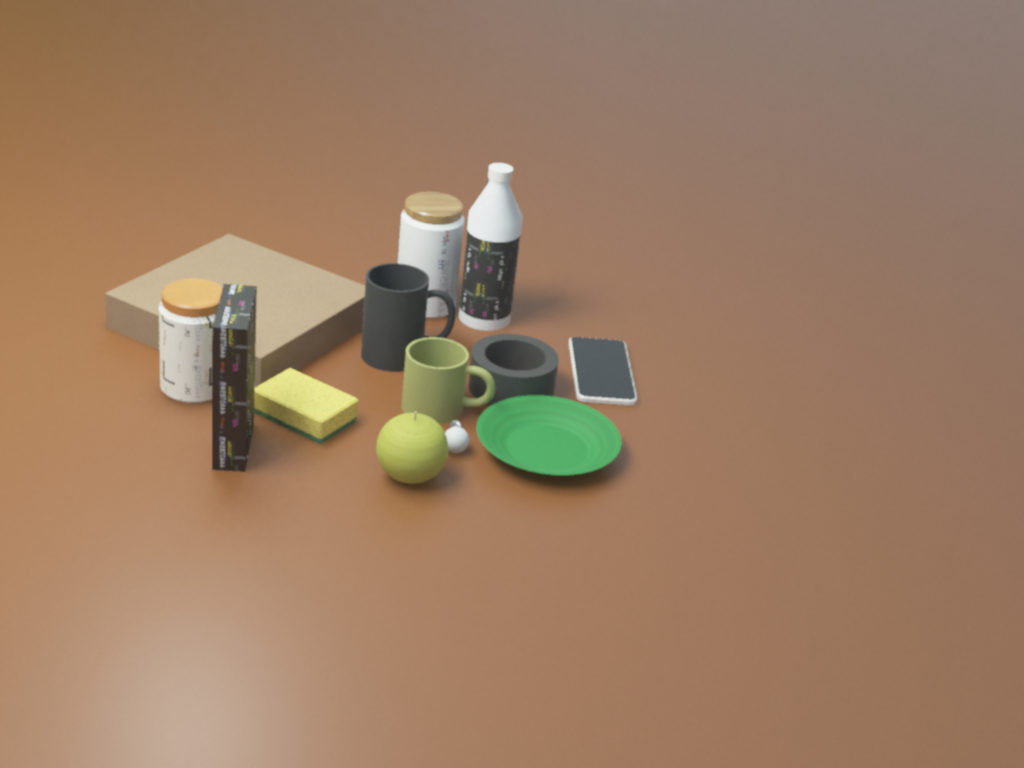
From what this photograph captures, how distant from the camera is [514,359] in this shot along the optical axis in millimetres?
1850

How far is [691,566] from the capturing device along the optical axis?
155.2 cm

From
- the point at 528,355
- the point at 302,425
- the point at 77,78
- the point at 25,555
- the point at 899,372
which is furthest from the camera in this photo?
the point at 77,78

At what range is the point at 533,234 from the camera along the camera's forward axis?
2.226 metres

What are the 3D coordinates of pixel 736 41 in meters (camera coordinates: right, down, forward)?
(0.486, -0.742, 3.196)

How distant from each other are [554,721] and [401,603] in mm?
209

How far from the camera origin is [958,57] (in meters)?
3.271

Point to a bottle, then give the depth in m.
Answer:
(491, 254), 1.894 m

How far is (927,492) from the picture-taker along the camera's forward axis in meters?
1.724

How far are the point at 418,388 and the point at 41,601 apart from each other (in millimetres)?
507

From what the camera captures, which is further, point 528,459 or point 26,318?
point 26,318

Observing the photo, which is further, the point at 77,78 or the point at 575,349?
the point at 77,78

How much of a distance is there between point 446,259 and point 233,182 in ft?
1.701

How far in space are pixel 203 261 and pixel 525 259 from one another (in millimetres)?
478

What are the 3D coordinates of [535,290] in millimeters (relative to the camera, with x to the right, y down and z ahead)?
(33, -131, 2066)

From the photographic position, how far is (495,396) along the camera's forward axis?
1.776m

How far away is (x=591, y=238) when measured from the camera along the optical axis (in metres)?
2.236

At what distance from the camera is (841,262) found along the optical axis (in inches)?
88.89
